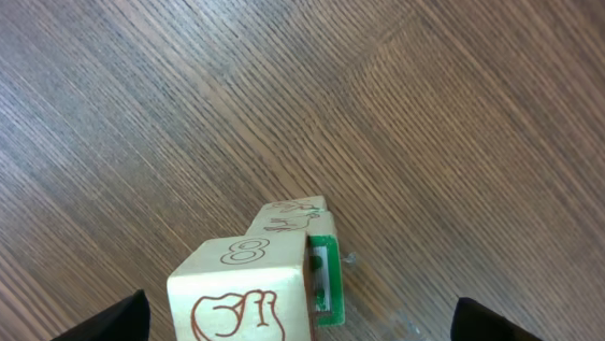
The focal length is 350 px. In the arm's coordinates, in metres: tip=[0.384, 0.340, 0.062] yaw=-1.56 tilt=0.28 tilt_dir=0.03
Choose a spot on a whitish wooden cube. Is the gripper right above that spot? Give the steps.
Whitish wooden cube: at (238, 285)
Going straight down, the gripper lands at: (300, 314)
Gap right in the picture ≈ -0.014 m
Gap up in the picture ≈ 0.016 m
Picture right, in the arm's axes = (cos(yaw), sin(yaw)) = (cos(-1.56), sin(-1.56)) = (0.011, -1.000)
Picture up, in the arm's axes = (-sin(yaw), cos(yaw)) = (1.000, 0.011)
Move = gap right × picture right + gap up × picture up = -0.014 × (0.011, -1.000) + 0.016 × (1.000, 0.011) = (0.016, 0.014) m
Target = tip + move = (0.384, 0.340) + (0.016, 0.014) = (0.400, 0.354) m
Distance to move = √(0.016² + 0.014²) = 0.021 m
Lined up (within 0.02 m)? 0.021 ≥ 0.02, so no
